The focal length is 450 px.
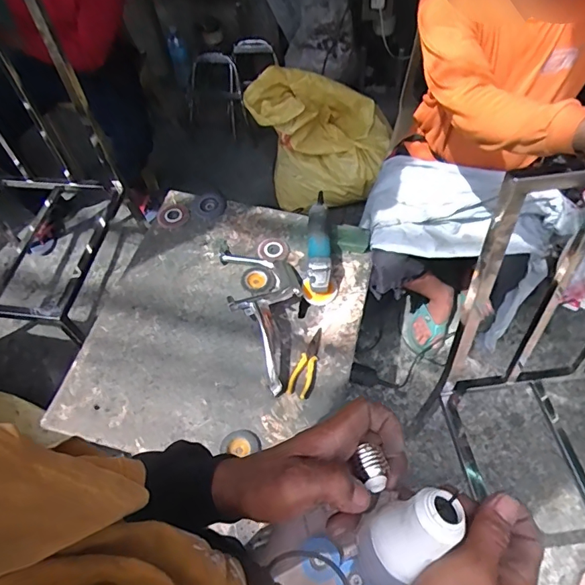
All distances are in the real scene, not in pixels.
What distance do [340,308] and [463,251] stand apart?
0.350 m

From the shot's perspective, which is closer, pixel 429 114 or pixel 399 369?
pixel 429 114

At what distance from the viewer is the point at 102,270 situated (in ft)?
5.369

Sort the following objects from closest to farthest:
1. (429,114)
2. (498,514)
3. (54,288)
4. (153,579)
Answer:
1. (153,579)
2. (498,514)
3. (429,114)
4. (54,288)

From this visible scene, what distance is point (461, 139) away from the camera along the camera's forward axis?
108.4 cm

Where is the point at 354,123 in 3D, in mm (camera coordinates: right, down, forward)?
(227, -619, 1660)

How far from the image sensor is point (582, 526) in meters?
1.226

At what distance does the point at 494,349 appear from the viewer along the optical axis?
4.784ft

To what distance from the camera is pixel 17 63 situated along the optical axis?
1319 millimetres

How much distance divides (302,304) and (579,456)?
90.8cm

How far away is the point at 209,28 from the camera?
5.254ft

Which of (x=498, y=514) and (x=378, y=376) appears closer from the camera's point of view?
(x=498, y=514)

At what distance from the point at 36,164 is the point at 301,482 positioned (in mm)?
1522

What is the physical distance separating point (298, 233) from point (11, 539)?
44.87 inches

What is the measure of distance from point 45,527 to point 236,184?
1843mm

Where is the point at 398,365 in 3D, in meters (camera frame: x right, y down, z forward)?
(0.345, 0.239, 1.474)

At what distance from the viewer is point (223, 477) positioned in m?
0.319

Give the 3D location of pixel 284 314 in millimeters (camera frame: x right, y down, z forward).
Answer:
(-22, 58, 1175)

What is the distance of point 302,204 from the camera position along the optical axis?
1.690 meters

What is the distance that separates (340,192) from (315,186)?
3.68 inches

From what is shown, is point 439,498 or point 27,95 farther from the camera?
point 27,95

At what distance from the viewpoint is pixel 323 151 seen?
1571 millimetres

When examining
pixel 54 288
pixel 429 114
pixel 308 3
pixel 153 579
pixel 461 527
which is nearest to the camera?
pixel 153 579
